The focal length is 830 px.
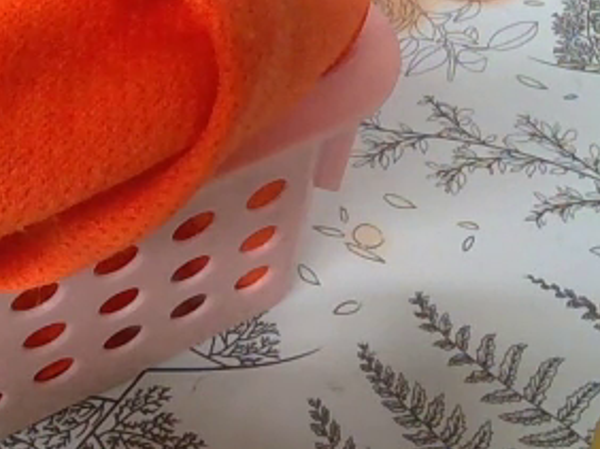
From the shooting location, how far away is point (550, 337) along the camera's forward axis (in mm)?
203

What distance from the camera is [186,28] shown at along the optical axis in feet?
0.331

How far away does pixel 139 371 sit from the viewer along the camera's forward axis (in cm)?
18.5

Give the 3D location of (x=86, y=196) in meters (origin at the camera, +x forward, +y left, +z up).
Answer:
(0.100, 0.026, 0.003)

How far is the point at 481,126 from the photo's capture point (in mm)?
240

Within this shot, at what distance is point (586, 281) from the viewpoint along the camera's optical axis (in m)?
0.213

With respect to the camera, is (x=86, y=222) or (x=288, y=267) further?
(x=288, y=267)

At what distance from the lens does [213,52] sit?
102 mm

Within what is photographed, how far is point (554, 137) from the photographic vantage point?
240 mm

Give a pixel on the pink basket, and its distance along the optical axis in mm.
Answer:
(118, 313), 156 mm

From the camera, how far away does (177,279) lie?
6.27 inches

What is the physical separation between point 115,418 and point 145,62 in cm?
10.3

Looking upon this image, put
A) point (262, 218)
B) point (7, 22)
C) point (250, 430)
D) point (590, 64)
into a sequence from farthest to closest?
point (590, 64)
point (250, 430)
point (262, 218)
point (7, 22)

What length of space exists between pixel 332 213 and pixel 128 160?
0.120 meters

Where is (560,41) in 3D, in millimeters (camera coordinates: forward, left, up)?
(263, -78, 56)

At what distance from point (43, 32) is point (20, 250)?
0.029 metres

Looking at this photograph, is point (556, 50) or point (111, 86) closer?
point (111, 86)

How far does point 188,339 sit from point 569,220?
10.3cm
